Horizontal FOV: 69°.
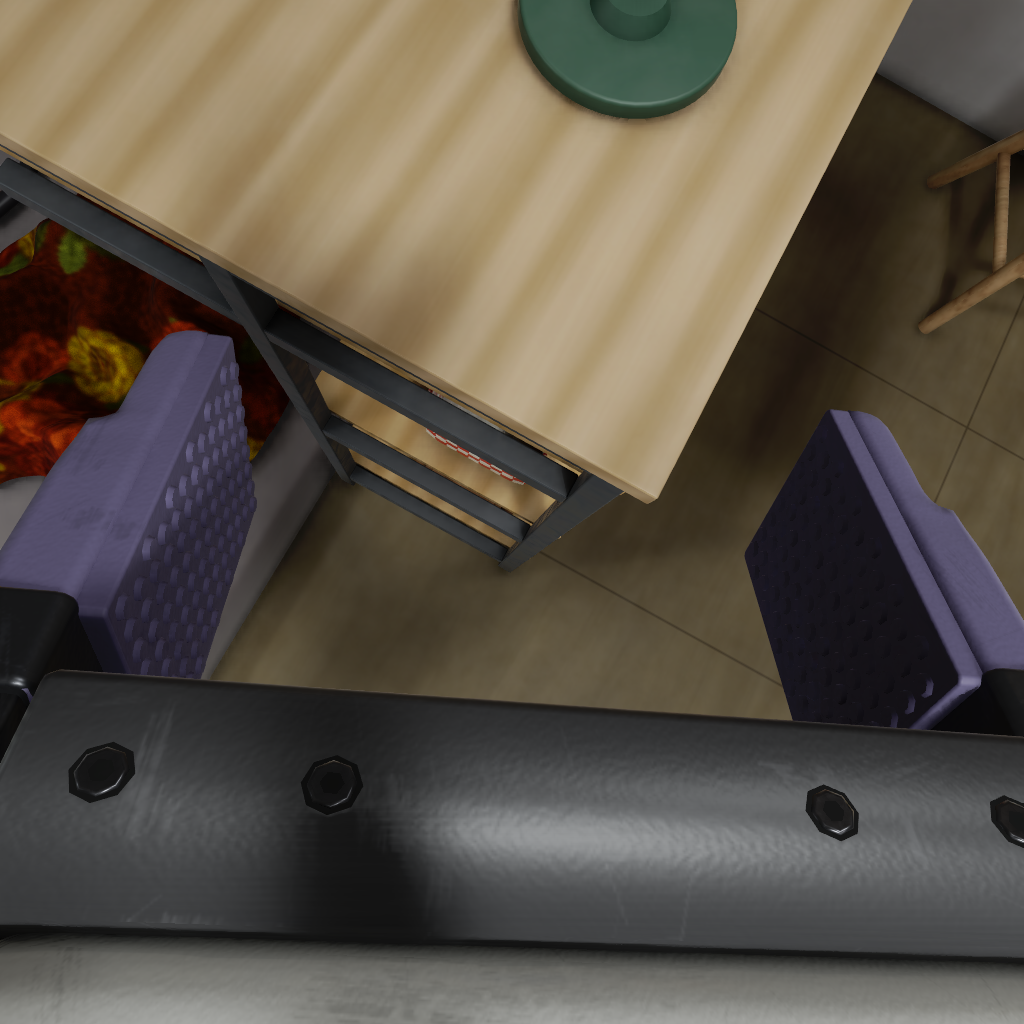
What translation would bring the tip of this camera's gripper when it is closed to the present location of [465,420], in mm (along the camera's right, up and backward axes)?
(-40, 65, -474)

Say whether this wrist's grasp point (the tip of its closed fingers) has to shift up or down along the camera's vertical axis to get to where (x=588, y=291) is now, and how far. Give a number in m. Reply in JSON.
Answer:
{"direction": "up", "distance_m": 0.133}

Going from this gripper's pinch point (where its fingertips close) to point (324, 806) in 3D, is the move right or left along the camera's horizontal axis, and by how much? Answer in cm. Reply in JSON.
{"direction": "left", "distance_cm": 1.7}

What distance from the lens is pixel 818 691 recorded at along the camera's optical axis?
4.60 inches

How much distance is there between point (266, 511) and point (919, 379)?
1206 mm

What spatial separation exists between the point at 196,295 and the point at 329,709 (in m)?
0.624

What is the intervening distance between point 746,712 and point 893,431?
0.592 metres

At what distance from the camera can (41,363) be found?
1.135 metres

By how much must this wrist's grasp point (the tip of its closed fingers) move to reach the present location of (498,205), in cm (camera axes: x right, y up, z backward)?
(-1.1, 19.0, -35.2)

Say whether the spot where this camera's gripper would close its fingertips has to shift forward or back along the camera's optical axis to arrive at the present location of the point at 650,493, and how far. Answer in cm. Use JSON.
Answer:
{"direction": "forward", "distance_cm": 33.3}

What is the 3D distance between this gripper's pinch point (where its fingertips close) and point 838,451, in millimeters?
51

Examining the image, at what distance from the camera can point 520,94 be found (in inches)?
19.55

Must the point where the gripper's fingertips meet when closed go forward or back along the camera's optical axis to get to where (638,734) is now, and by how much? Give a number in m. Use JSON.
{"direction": "back", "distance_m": 0.063}

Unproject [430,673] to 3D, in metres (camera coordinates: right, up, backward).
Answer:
(-0.135, -0.268, -1.232)

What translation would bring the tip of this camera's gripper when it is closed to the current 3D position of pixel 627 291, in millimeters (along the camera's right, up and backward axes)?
(73, 134, -352)

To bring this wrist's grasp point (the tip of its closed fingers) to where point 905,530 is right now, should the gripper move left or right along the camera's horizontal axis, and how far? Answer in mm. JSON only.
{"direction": "right", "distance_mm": 53}

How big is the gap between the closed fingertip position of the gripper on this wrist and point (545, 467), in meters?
0.477

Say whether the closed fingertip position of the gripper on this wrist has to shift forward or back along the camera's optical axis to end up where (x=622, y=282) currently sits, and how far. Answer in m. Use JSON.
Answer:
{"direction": "forward", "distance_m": 0.353}

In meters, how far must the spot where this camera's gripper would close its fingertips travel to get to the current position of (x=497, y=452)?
0.475

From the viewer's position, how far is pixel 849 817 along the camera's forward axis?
0.065 metres
